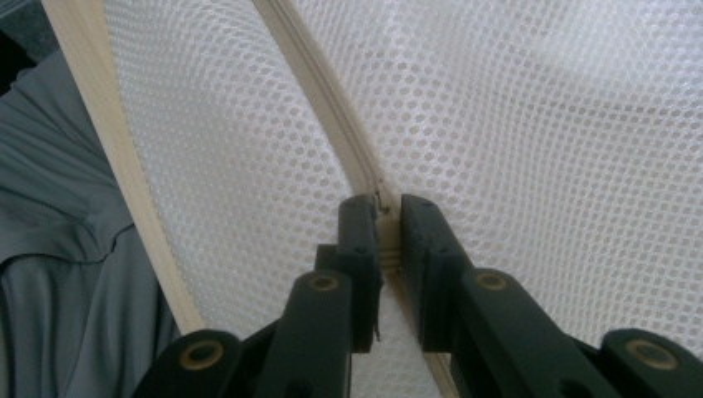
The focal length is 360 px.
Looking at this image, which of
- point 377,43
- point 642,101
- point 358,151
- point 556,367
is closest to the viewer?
point 556,367

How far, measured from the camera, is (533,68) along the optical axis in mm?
153

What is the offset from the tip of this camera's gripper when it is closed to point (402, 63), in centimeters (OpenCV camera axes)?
(1.0, -5.6, 2.1)

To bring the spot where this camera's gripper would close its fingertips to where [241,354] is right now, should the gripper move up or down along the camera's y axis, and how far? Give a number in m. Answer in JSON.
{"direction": "down", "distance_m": 0.018}

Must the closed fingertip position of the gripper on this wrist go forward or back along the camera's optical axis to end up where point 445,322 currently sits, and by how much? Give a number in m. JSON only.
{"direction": "back", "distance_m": 0.038}

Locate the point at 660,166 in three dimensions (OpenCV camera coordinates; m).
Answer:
(0.129, -0.013, 0.148)

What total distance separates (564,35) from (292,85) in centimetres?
12.1

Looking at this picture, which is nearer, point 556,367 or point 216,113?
point 556,367

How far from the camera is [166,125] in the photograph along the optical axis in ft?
0.457

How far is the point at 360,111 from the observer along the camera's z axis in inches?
4.48

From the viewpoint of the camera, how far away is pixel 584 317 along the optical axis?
13.1cm

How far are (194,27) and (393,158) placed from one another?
8.6 centimetres

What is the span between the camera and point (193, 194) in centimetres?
12.7

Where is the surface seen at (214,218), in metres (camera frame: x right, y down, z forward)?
(-0.044, 0.006, 0.118)

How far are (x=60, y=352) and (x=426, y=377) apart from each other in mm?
217

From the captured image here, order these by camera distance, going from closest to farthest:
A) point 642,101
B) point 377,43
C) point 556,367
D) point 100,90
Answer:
point 556,367, point 377,43, point 642,101, point 100,90

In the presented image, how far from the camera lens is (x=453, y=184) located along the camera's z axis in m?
0.112

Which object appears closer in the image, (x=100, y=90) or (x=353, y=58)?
(x=353, y=58)

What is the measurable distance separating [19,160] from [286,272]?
251mm

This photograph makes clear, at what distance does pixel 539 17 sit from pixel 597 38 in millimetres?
28

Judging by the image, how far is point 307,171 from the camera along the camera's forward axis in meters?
0.100

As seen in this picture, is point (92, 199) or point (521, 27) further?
point (92, 199)

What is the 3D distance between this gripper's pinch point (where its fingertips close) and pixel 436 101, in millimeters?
51

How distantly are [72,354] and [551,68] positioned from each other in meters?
0.288

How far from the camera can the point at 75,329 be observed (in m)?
0.209

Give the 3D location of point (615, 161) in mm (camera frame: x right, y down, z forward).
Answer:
(113, -16, 152)

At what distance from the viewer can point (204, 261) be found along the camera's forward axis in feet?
0.404
